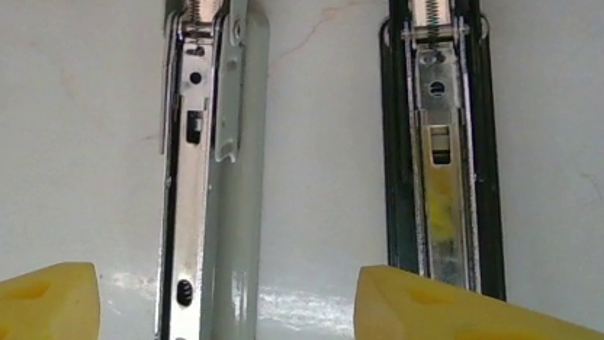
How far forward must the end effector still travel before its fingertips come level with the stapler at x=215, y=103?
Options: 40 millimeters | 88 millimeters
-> 88 millimeters
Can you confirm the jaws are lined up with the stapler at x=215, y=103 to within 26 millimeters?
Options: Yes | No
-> Yes
